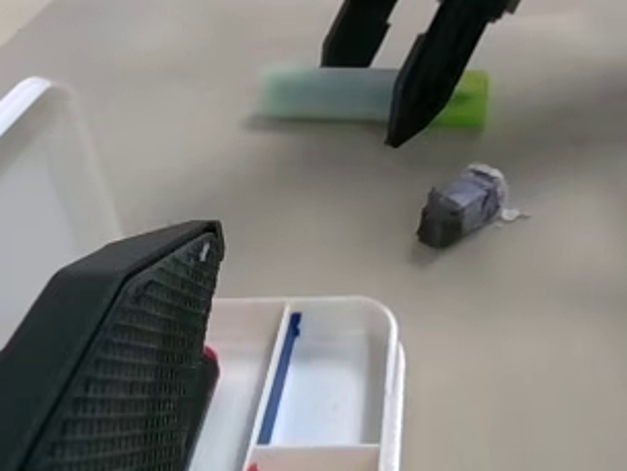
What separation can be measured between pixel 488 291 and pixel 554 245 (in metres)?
0.04

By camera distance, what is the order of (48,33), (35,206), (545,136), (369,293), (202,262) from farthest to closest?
(48,33)
(545,136)
(369,293)
(35,206)
(202,262)

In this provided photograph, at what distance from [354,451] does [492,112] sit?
0.21 m

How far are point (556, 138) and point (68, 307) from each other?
1.048ft

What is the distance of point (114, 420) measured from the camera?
0.07 metres

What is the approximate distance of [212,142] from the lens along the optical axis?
1.292 ft

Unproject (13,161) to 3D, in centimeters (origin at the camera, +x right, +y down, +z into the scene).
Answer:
(-7.6, -1.9, 22.1)

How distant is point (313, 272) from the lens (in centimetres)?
30.9

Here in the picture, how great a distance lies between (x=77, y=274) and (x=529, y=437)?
0.19 meters

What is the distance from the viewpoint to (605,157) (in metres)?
0.35

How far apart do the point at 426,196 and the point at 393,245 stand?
0.115ft

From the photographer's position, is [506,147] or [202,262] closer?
[202,262]

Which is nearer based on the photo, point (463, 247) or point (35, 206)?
point (35, 206)

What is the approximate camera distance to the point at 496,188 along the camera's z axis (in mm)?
315

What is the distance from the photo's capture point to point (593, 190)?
329 millimetres

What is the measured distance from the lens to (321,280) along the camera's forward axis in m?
0.30

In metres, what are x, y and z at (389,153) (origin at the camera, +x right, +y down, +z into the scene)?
(0.035, -0.038, 0.368)

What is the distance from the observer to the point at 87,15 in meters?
0.55

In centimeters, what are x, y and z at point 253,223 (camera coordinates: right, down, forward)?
(-2.3, -0.5, 33.9)

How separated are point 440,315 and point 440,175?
0.09 metres

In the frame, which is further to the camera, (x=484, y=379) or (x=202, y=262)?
(x=484, y=379)

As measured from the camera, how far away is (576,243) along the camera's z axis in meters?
0.30

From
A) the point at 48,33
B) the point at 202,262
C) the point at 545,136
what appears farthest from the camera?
the point at 48,33
